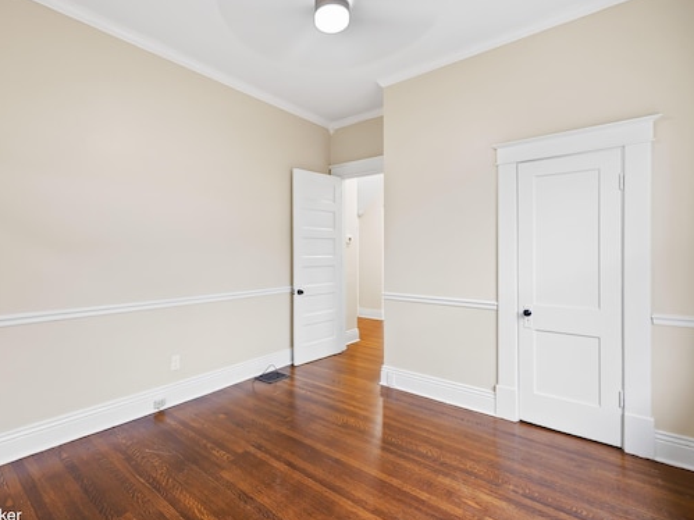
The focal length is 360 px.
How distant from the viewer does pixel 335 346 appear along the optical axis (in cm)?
456

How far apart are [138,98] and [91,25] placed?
54 centimetres

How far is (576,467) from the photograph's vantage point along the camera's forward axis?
92.7 inches

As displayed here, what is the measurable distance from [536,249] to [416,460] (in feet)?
5.65

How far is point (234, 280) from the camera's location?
346 centimetres

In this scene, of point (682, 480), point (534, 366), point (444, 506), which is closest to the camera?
point (444, 506)

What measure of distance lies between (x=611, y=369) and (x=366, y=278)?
482cm

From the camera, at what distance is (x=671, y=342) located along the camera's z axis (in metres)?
2.45

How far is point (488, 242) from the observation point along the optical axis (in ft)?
9.89

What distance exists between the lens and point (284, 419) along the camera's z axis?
277cm

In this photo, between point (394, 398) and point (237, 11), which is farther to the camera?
point (394, 398)

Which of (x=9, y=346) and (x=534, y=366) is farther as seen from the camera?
(x=534, y=366)

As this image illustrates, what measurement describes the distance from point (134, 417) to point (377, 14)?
11.4 ft

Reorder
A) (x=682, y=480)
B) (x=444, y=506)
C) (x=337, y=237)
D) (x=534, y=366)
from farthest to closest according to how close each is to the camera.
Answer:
(x=337, y=237) → (x=534, y=366) → (x=682, y=480) → (x=444, y=506)

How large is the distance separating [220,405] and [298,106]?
3.23 metres

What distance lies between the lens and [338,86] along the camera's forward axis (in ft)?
11.7

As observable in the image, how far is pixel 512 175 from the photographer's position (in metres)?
2.87

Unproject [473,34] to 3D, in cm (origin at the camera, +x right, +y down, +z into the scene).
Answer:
(97, -178, 283)

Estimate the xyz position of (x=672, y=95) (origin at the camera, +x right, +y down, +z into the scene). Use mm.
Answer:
(1988, -1029, 2389)

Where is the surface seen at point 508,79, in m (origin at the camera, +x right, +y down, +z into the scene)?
(1.25, -1.44, 2.91)

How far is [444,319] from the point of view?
10.7 feet

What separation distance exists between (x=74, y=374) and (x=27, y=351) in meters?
0.35

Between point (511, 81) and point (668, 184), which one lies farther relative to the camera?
point (511, 81)
